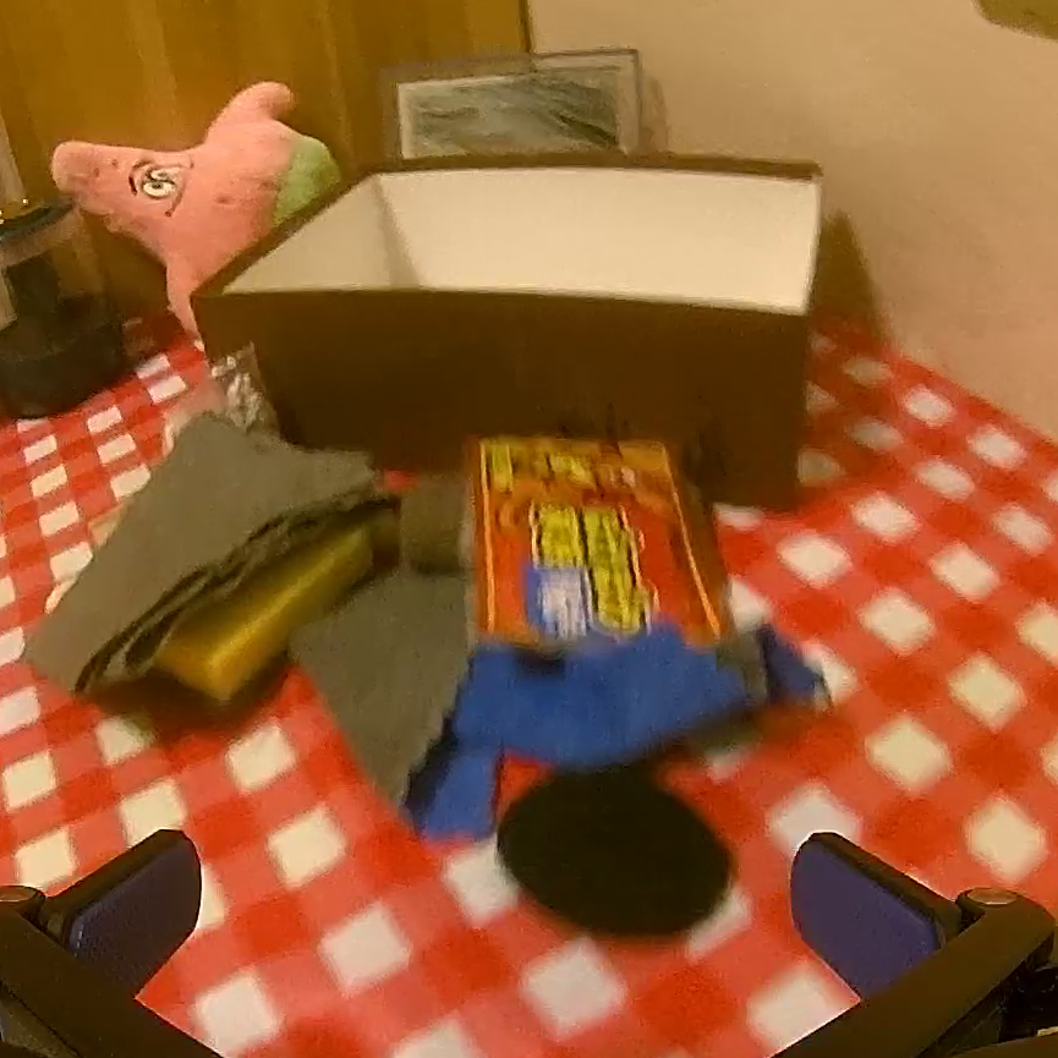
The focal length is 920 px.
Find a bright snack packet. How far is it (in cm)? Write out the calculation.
Position in the image: (585, 547)
Endpoints: (473, 541), (708, 539)
Apparent size = √((708 - 473)² + (541 - 539)²) = 235 px
True size ≈ 11.0 cm
Depth = focal length × true size / apparent size = 920 × 11.0 / 235 = 43.1 cm
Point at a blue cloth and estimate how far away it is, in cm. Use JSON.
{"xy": [585, 706], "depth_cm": 35.3}
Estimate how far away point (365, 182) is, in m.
0.625
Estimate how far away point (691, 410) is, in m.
0.429
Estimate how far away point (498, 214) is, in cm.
63.0
